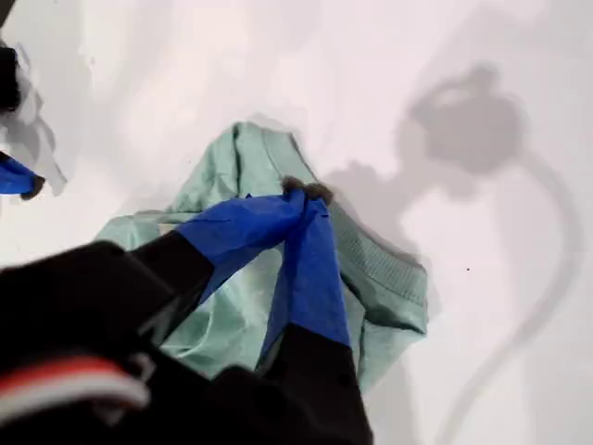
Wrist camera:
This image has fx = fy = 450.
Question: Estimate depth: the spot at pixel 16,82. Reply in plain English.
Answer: Approximately 15.4 inches.

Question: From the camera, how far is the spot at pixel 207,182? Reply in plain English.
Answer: Around 9.9 inches.

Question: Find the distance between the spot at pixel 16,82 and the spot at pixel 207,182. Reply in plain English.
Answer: 10.0 inches or so.

